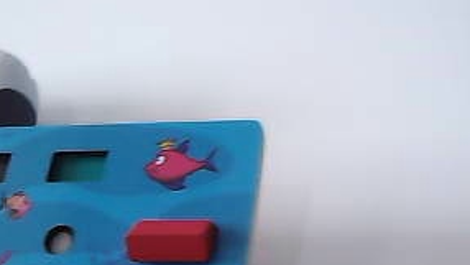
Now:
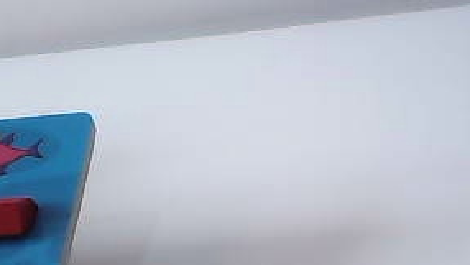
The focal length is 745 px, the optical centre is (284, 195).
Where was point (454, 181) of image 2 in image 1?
out of view
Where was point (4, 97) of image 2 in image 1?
[143, 19]
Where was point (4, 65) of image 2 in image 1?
out of view
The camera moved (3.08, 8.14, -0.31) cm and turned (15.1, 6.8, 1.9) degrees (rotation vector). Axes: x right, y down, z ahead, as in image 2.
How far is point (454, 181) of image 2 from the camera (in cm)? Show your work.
In image 1: out of view, so can't triangulate
Estimated depth ~ 32.5 cm
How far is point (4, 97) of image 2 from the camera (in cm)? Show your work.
In image 1: (143, 19)
Lens distortion: small
With the camera's turn undone = (143, 19) rotated by (-15.1, -6.8, -1.9) degrees = (51, 223)
Disparity in y = 223 - 97 = 126 px
Pixels from centre = 223 - 195 = 28 px
Depth = (focal length * move down - pixels from centre * move ahead) / disparity = (745 * 8.14 - 28 * (-0.31)) / 126 = (6064.3 - (-8.68)) / 126 = 6072.98 / 126 = 48.2 cm
